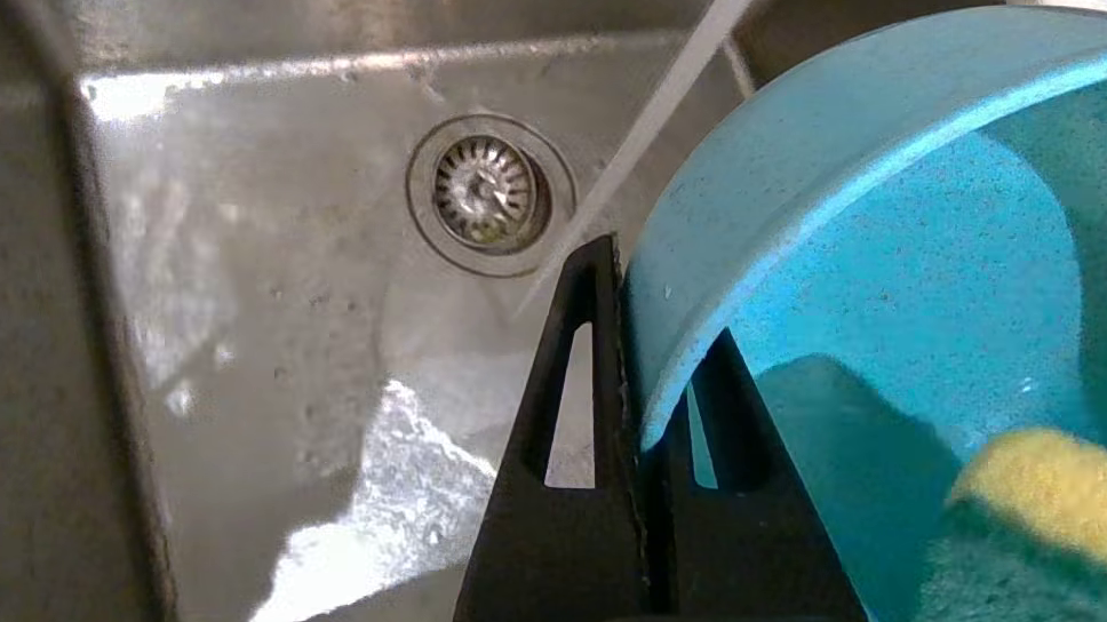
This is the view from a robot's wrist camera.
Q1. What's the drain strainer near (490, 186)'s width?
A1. 102 millimetres.

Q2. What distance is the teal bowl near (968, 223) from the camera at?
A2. 155 millimetres.

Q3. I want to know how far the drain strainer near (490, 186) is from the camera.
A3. 500 millimetres.

